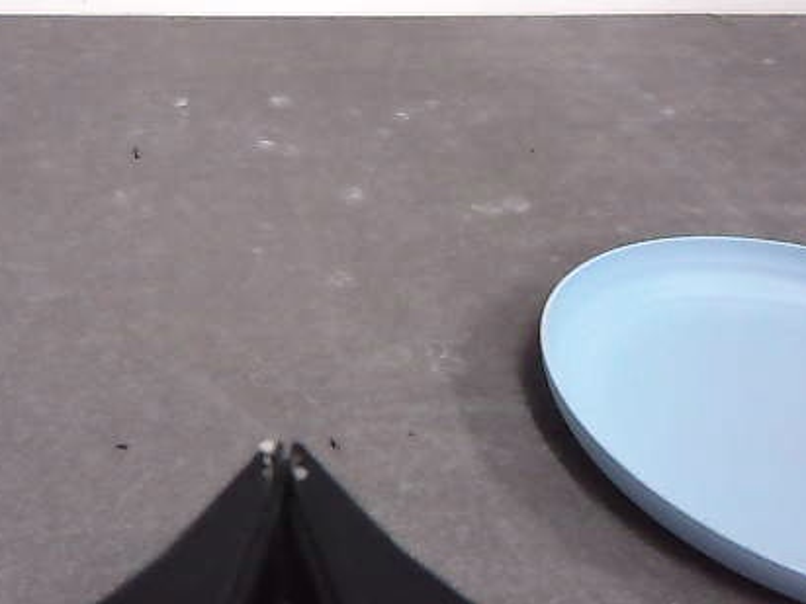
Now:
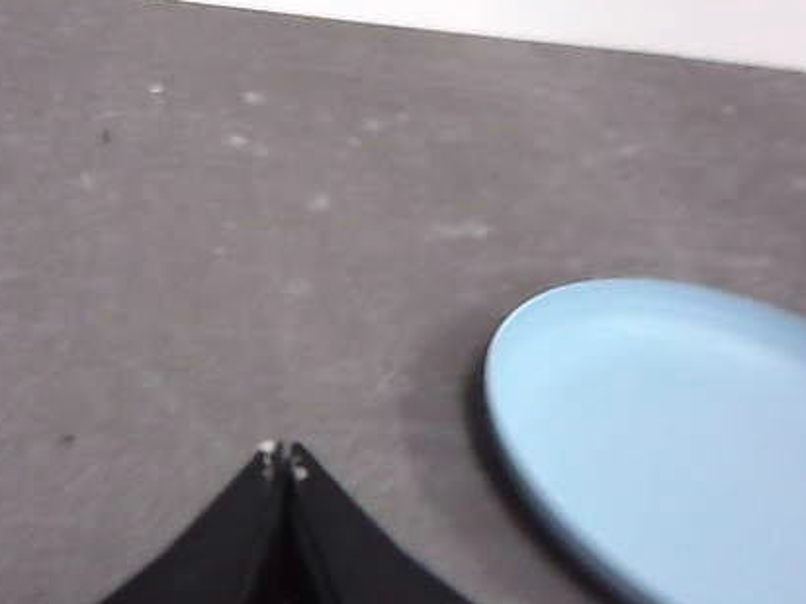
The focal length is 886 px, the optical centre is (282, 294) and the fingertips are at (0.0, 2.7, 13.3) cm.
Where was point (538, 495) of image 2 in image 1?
[606, 462]
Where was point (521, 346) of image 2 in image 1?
[573, 315]
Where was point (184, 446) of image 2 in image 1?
[238, 443]
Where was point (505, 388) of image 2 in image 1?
[559, 357]
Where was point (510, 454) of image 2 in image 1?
[572, 423]
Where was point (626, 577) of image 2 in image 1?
[706, 536]
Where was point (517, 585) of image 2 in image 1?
[596, 553]
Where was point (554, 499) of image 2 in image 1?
[621, 465]
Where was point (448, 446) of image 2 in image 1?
[509, 421]
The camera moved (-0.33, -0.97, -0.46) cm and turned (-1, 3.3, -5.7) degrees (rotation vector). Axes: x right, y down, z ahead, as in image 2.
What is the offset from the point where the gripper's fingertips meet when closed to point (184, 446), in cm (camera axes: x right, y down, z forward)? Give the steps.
Same point in image 1: (238, 443)
Lens distortion: small
Corrected for the turn = (238, 443) rotated by (1, -3.3, 5.7) degrees = (173, 420)
Disparity in y = 420 − 446 = -26 px
Pixels from centre = 420 − 294 = 126 px
Depth = (focal length × move down − pixels from centre × move ahead) / disparity = (886 × (-0.97) − 126 × (-0.46)) / (-26) = (-859.42 − (-57.96)) / (-26) = -801.46 / (-26) = 30.8 cm
Right of the camera = (x − centre x) × depth / focal length = (184 − 282) × 30.8 / 886 = -3.4 cm
Down from the camera = (y − centre y) × depth / focal length = (446 − 294) × 30.8 / 886 = 5.3 cm
Offset = (right, down, depth) − fingertips = (-3.4, 5.3, 30.8) − (0.0, 2.7, 13.3) = (-3.4, 2.6, 17.5) cm
Between the fingers? no
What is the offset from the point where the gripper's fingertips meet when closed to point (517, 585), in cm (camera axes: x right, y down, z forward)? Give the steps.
Same point in image 1: (596, 553)
Lens distortion: small
Corrected for the turn = (596, 553) rotated by (1, -3.3, 5.7) degrees = (513, 559)
Disparity in y = 559 − 585 = -26 px
Pixels from centre = 559 − 294 = 265 px
Depth = (focal length × move down − pixels from centre × move ahead) / disparity = (886 × (-0.97) − 265 × (-0.46)) / (-26) = (-859.42 − (-121.9)) / (-26) = -737.52 / (-26) = 28.4 cm
Right of the camera = (x − centre x) × depth / focal length = (517 − 282) × 28.4 / 886 = 7.5 cm
Down from the camera = (y − centre y) × depth / focal length = (585 − 294) × 28.4 / 886 = 9.3 cm
Offset = (right, down, depth) − fingertips = (7.5, 9.3, 28.4) − (0.0, 2.7, 13.3) = (7.5, 6.6, 15.1) cm
Between the fingers? no
